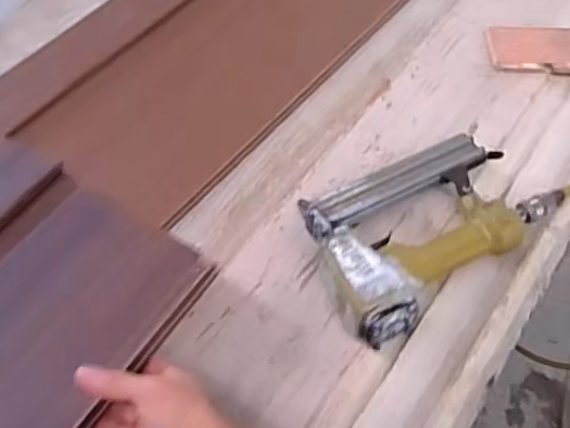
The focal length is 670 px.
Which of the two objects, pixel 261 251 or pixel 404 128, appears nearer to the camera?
pixel 261 251

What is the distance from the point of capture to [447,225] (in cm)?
71.0

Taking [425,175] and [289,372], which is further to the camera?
[425,175]

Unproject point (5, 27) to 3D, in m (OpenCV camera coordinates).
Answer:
(-0.351, -0.234, 0.833)

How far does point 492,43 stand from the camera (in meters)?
0.864

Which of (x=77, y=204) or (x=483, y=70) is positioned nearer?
(x=77, y=204)

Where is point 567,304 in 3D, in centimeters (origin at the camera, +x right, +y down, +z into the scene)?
(62.7, 20.1, 149.3)

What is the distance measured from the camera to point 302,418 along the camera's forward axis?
0.602 metres

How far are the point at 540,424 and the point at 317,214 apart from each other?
103.9cm

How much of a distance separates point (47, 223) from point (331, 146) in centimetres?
33.6

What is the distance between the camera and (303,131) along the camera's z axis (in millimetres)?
779

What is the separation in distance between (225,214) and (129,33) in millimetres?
296

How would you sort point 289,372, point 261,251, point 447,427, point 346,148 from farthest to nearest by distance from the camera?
1. point 346,148
2. point 261,251
3. point 289,372
4. point 447,427

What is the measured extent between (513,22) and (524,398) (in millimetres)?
918

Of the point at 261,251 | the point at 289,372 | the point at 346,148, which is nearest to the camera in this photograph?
the point at 289,372

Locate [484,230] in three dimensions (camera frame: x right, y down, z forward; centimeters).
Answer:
(19.0, 1.6, 63.7)

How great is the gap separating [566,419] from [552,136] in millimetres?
920

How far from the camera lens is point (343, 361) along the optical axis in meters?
0.628

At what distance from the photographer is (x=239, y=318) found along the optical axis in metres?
0.647

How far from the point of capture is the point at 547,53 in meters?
0.856

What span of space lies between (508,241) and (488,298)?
2.84 inches

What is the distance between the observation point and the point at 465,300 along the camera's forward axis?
674 mm

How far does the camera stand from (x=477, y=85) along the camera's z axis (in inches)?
32.47
